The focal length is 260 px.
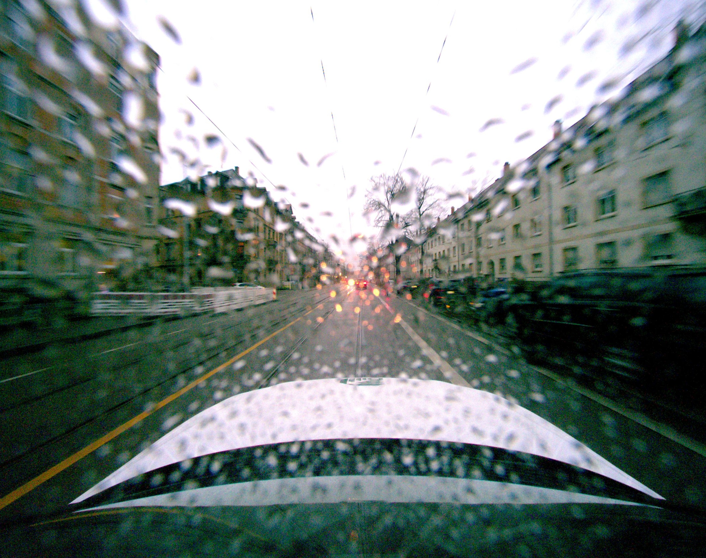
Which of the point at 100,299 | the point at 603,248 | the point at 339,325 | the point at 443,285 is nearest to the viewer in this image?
the point at 339,325

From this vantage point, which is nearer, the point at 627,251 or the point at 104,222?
the point at 627,251

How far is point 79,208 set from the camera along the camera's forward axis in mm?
16273

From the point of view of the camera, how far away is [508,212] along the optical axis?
2666 cm

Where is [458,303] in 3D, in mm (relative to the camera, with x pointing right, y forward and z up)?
(4812, 12616, -1243)

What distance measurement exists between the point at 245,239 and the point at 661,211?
136 ft

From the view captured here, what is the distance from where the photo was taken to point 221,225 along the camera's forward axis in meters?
25.7

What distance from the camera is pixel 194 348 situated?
506 inches

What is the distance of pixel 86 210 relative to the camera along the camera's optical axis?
16.4 m

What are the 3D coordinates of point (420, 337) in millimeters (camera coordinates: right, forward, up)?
(1673, 7032, -1581)

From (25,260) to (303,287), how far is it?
37.1 metres

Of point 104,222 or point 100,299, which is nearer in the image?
point 100,299

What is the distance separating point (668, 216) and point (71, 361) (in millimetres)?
25702

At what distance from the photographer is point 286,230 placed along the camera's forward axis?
60.5 m

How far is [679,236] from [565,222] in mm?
7267

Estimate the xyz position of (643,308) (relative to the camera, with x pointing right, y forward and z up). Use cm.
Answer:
(412, 382, -44)

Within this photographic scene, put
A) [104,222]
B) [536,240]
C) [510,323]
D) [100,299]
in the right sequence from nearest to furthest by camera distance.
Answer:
[510,323] → [100,299] → [104,222] → [536,240]

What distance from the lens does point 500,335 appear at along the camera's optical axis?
7544 mm

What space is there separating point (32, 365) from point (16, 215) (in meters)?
8.81

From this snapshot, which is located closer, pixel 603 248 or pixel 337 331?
pixel 337 331

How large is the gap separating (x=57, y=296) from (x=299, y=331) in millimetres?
9886

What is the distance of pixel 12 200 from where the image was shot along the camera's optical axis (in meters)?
13.0

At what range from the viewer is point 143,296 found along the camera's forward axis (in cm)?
1130
